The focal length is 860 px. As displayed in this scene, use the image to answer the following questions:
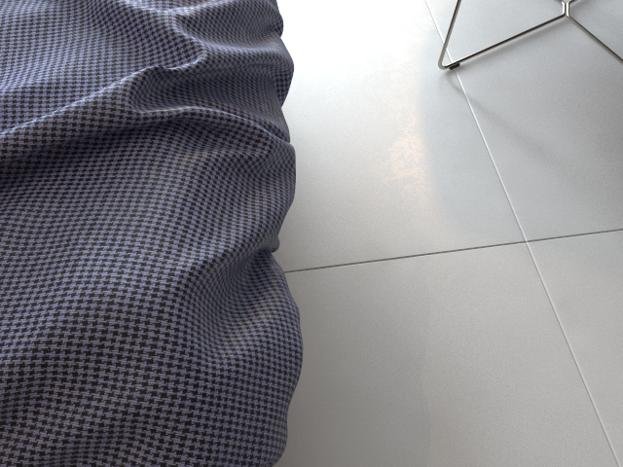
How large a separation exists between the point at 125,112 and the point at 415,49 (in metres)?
1.20

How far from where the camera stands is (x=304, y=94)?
2.09 metres

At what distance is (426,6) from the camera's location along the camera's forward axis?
91.7 inches

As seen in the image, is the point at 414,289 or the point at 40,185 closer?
the point at 40,185

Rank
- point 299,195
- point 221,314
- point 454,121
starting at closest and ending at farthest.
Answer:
point 221,314, point 299,195, point 454,121

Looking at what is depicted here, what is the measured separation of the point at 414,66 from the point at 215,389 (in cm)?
131

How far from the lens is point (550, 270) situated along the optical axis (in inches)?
67.0

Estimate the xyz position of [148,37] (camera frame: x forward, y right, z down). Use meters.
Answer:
(1.32, -0.25, -0.30)

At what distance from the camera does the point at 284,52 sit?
59.8 inches

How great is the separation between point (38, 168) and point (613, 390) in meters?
1.02

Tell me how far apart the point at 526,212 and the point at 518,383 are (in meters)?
0.41

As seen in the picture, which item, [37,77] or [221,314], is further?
[37,77]

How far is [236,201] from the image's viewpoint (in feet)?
4.00

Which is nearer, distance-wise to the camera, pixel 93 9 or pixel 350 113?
pixel 93 9

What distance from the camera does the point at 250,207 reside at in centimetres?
123

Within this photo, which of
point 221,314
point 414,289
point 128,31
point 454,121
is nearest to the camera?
point 221,314

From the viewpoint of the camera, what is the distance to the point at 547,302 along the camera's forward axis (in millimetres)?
1652

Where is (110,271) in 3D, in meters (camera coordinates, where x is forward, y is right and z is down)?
(1.06, -0.24, 0.04)

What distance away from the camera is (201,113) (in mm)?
1221

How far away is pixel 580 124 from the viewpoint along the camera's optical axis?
1.98 m

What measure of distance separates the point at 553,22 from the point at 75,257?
1.63 meters

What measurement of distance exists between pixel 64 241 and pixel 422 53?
1324 mm

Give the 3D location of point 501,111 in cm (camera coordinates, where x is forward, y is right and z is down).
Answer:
(202, 46, -29)
